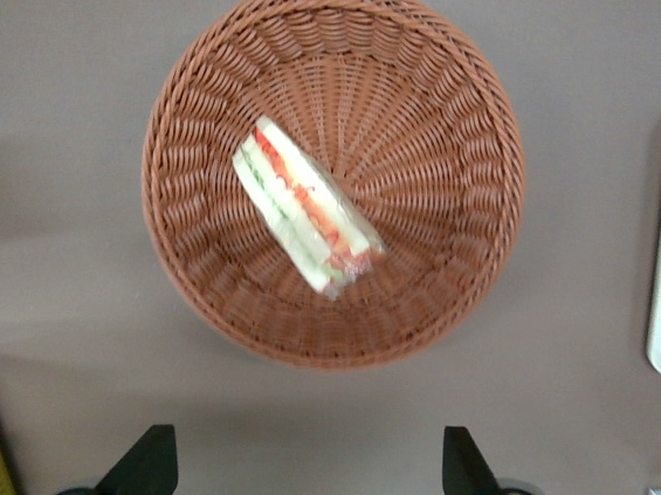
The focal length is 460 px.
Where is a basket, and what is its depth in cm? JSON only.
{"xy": [381, 90], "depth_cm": 36.3}
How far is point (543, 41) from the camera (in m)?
0.366
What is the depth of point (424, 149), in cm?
37.6
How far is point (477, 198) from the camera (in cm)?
37.3
